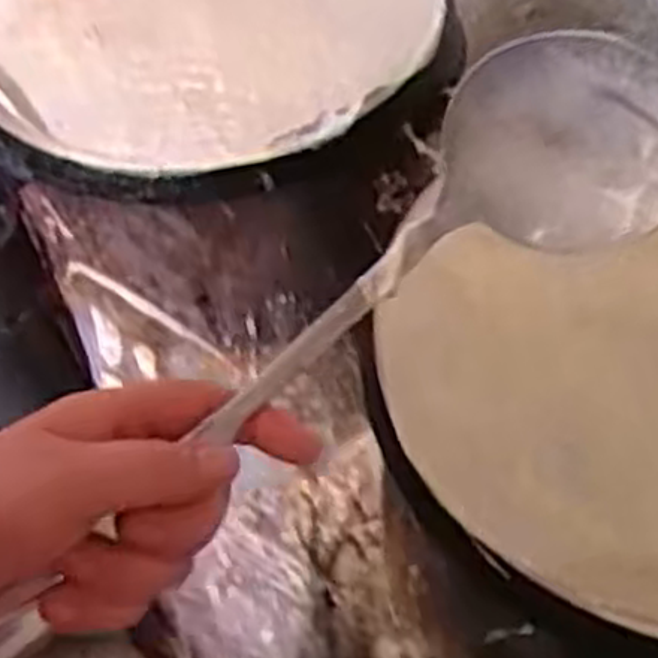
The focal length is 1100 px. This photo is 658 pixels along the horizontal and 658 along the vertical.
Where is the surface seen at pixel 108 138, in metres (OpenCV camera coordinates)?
(-0.152, -0.132, 0.758)

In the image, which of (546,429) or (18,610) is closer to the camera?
(18,610)

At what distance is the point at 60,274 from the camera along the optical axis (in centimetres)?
92.8

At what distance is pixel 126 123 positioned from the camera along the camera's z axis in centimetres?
76.5

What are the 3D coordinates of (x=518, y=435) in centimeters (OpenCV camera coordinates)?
(10.3, 5.8, 59.9)

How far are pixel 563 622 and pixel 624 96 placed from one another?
0.287 meters

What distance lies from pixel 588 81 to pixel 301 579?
32.76 inches

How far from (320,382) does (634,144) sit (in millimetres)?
632

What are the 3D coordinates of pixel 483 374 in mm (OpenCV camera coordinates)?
(87, 25, 619)

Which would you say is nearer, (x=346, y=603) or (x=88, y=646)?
(x=346, y=603)

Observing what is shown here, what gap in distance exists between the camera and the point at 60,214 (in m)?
0.856

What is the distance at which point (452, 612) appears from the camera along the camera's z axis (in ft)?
2.350

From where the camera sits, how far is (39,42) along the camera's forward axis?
82.5 cm

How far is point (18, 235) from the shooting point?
0.921 m

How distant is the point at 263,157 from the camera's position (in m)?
0.752

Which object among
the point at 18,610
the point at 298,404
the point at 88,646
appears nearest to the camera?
the point at 18,610

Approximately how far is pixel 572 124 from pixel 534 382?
0.709ft

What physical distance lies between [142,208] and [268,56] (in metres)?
0.142

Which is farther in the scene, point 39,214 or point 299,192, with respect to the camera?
point 39,214

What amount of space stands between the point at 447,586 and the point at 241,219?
0.300m

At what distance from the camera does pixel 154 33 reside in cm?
81.6

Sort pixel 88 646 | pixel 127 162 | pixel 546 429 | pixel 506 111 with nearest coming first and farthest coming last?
pixel 506 111
pixel 546 429
pixel 127 162
pixel 88 646

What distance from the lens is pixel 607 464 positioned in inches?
22.92
